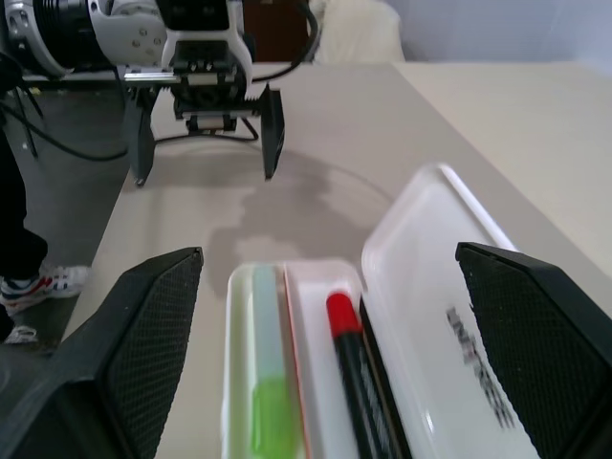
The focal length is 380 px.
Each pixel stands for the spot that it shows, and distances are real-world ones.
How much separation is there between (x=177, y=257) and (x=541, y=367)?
7.8 centimetres

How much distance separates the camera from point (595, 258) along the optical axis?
29.9 centimetres

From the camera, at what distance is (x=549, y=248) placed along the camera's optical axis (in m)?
0.308

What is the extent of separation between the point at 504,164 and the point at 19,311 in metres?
1.158

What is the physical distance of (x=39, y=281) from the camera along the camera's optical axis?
98.2cm

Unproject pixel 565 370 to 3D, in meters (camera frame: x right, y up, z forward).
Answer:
(0.045, -0.024, 0.062)

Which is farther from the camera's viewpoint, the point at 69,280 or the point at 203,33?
the point at 69,280

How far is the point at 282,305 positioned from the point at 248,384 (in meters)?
0.055

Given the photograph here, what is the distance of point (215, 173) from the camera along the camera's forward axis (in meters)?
0.361

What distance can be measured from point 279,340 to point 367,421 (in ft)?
0.222

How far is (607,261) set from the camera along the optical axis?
0.296 metres

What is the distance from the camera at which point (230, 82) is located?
0.252m

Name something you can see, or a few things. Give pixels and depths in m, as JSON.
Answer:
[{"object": "marker", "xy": [348, 355], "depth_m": 0.221}]

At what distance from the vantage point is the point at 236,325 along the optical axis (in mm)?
242

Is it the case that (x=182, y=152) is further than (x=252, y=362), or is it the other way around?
(x=182, y=152)

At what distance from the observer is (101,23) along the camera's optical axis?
0.931 ft

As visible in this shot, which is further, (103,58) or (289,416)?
(103,58)

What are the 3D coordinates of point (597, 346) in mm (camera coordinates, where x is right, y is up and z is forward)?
(46, -18, 57)
